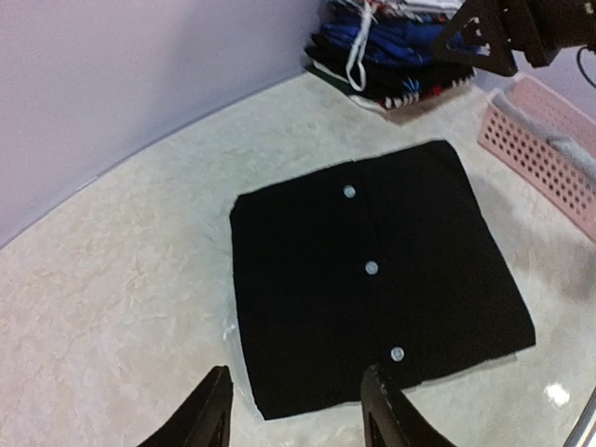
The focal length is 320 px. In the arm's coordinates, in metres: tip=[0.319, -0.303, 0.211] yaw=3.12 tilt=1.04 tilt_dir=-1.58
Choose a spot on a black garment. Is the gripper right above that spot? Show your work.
Black garment: pixel (319, 318)
Going straight down, the gripper lands at: (299, 401)
Error right in the image ~ 0.018 m
Error up in the image ~ 0.075 m
Image right, in the arm's axes = (cos(yaw), sin(yaw)) = (cos(3.12), sin(3.12)) = (-1.000, 0.022)
Image up, in the arm's axes = (-sin(yaw), cos(yaw)) = (-0.022, -1.000)
Move = error right * image right + error up * image up = 0.018 * (-1.000, 0.022) + 0.075 * (-0.022, -1.000) = (-0.020, -0.075) m
New position = tip + move = (0.319, -0.303) + (-0.020, -0.075) = (0.299, -0.378) m
Distance to move = sqrt((-0.020)**2 + (-0.075)**2) = 0.078 m
Lined up (within 0.02 m)? 0.078 >= 0.02, so no
